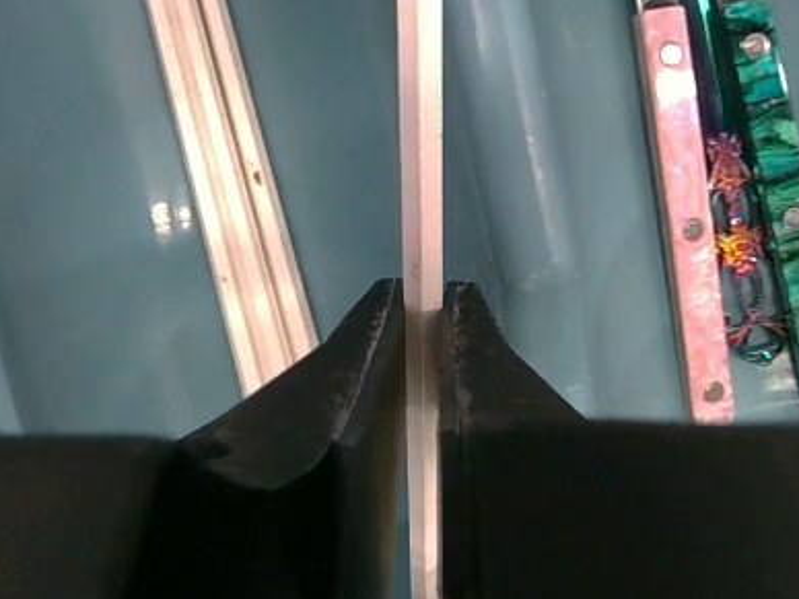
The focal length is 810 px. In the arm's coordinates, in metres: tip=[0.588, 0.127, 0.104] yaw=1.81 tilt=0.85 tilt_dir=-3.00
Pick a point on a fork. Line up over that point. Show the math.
Fork: pixel (668, 52)
Going straight down, the gripper lands at: (406, 266)
Gap right in the picture ≈ 0.066 m
Gap up in the picture ≈ 0.054 m
Picture right, in the arm's axes = (cos(yaw), sin(yaw)) = (cos(1.81), sin(1.81)) = (-0.237, 0.972)
Picture up, in the arm's axes = (-sin(yaw), cos(yaw)) = (-0.972, -0.237)
Move = gap right × picture right + gap up × picture up = 0.066 × (-0.237, 0.972) + 0.054 × (-0.972, -0.237) = (-0.068, 0.051) m
Target = tip + move = (0.588, 0.127) + (-0.068, 0.051) = (0.520, 0.178) m
Distance to move = √((-0.068)² + 0.051²) = 0.085 m
Lined up before the move (within 0.02 m)? 0.085 ≥ 0.02, so no
